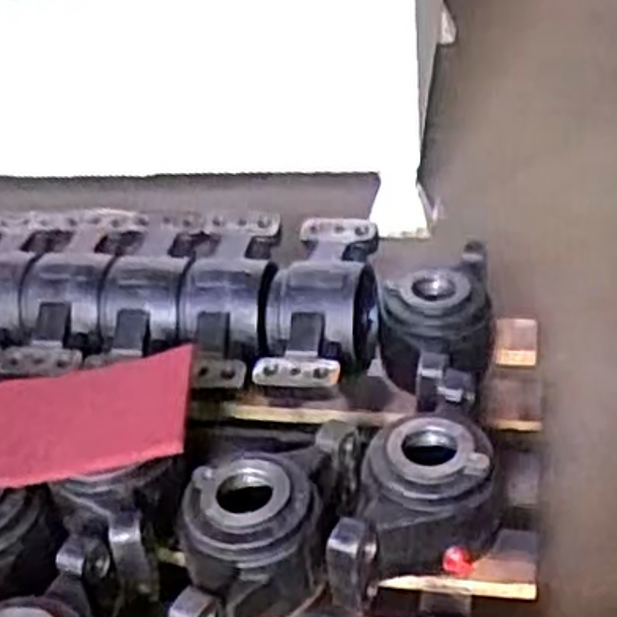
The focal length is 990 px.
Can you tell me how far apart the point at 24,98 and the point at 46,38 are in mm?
111

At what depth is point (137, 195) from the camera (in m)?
1.582

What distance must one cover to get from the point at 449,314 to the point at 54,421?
0.378m

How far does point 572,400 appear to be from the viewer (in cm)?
113.5

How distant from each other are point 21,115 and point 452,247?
25.49 inches

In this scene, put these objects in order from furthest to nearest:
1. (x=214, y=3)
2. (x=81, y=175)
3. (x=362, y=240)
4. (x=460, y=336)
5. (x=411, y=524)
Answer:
(x=81, y=175)
(x=214, y=3)
(x=362, y=240)
(x=460, y=336)
(x=411, y=524)

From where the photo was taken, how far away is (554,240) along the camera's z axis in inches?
56.35

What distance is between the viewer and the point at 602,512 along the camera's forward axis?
955 millimetres

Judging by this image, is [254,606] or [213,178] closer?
[254,606]

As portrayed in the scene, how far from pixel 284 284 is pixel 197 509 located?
314 mm

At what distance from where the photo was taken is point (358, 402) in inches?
39.95

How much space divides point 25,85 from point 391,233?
557 millimetres

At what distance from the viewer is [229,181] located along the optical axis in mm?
1554

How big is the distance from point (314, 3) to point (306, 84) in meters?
0.114

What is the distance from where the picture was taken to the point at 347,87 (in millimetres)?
1431

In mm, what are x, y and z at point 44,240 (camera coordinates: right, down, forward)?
(-289, -73, 1123)

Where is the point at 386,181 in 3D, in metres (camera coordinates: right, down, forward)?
(0.115, -0.183, 1.471)

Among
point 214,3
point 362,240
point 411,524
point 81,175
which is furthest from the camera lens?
point 81,175

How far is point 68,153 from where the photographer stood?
4.956 feet

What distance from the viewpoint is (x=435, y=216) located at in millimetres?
1472

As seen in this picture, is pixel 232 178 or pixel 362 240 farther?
pixel 232 178

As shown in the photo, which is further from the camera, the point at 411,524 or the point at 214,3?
the point at 214,3

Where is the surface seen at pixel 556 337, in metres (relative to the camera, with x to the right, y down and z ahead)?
(0.303, 0.036, 1.201)
